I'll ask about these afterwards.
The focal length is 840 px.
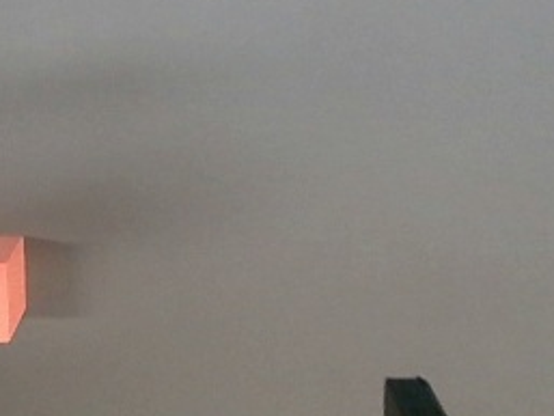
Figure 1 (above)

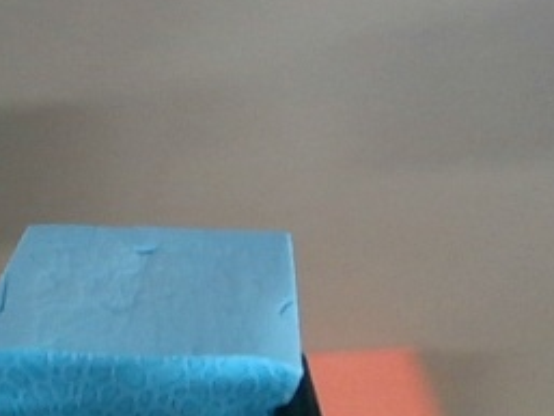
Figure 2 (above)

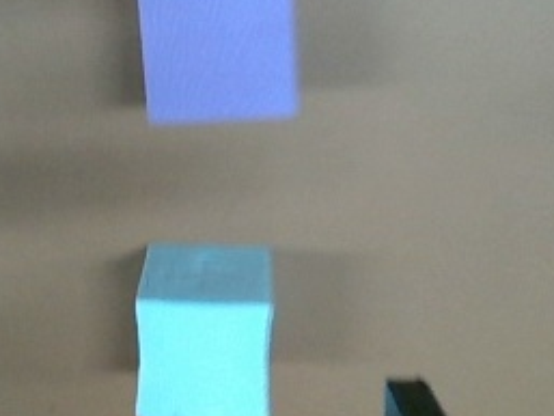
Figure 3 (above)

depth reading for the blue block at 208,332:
369 millimetres
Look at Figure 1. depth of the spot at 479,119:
638 millimetres
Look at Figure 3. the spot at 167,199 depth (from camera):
409 millimetres
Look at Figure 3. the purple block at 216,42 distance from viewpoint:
325 millimetres
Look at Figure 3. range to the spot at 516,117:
399 millimetres
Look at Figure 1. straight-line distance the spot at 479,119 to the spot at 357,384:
232 millimetres
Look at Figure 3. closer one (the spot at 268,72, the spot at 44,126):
the spot at 268,72
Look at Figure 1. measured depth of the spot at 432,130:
637 millimetres
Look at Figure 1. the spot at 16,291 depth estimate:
613 millimetres
